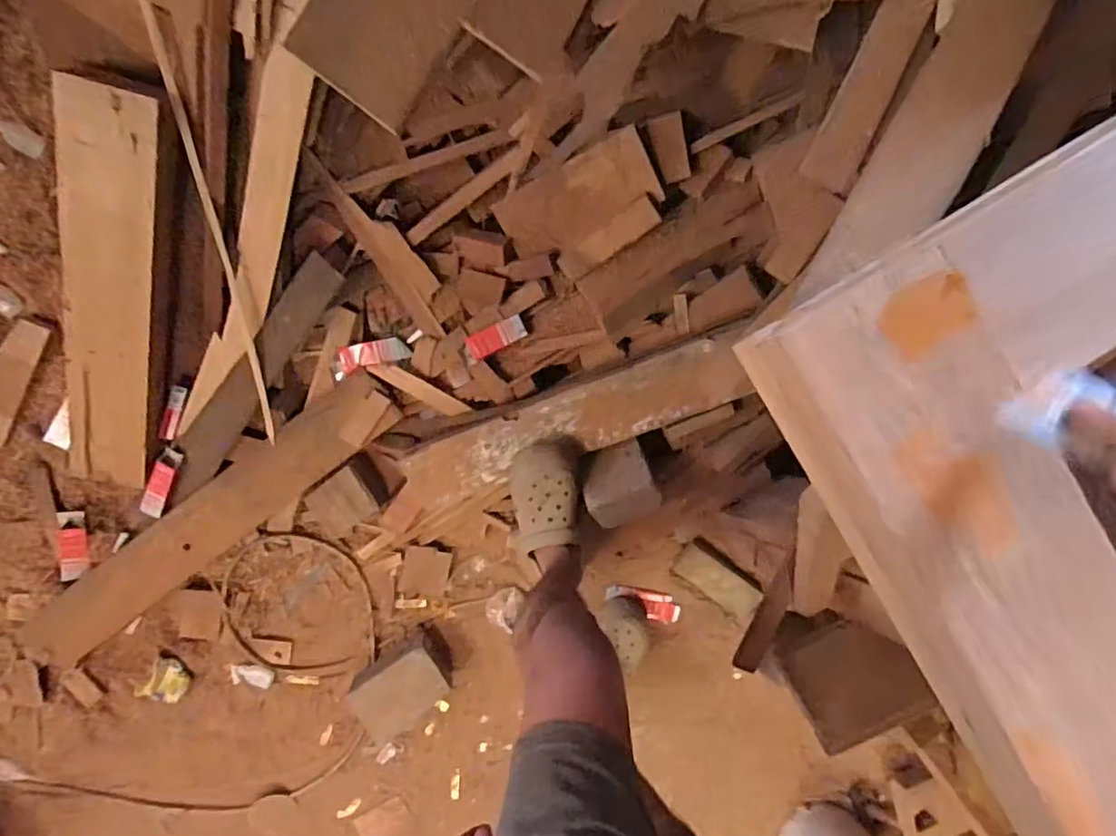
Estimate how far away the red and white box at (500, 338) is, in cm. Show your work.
Edges: (465, 352), (524, 324)
Real span ≈ 11.0 cm
Span in pixels = √((524 - 465)² + (352 - 324)²) = 65 px
Focal length ≈ 610 px
Depth = focal length × real span / span in pixels = 610 × 11.0 / 65 = 103.2 cm
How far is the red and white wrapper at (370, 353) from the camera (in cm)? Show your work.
Edges: (337, 362), (408, 346)
Real span ≈ 12.6 cm
Span in pixels = √((408 - 337)² + (362 - 346)²) = 73 px
Depth = focal length × real span / span in pixels = 610 × 12.6 / 73 = 105.3 cm
